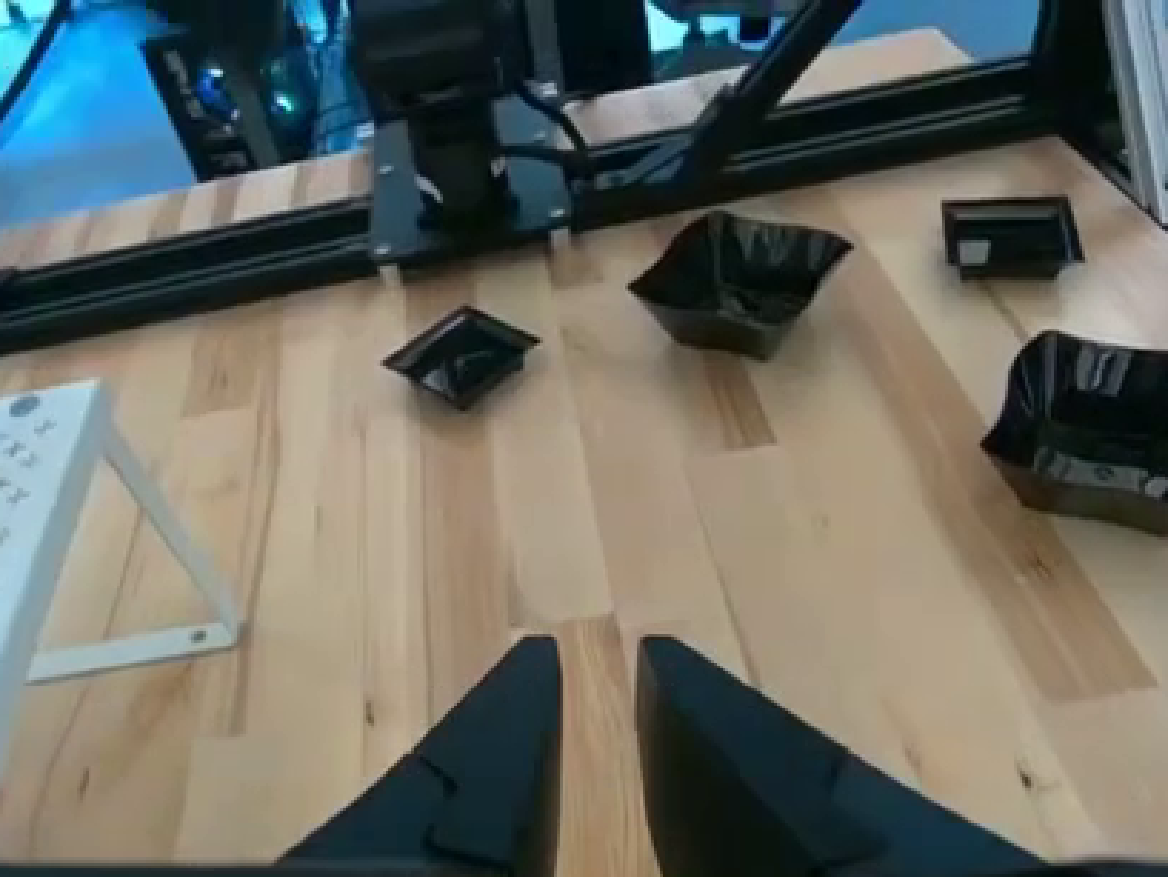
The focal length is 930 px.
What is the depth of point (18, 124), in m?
3.391
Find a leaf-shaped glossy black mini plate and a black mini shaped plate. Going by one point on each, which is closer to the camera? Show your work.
Leaf-shaped glossy black mini plate: at (735, 275), depth ≈ 49.3 cm
Black mini shaped plate: at (1123, 438), depth ≈ 38.7 cm
Depths: 38.7 < 49.3
Closer to the camera: black mini shaped plate
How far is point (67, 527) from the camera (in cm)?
27.5
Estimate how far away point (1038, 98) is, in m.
0.550
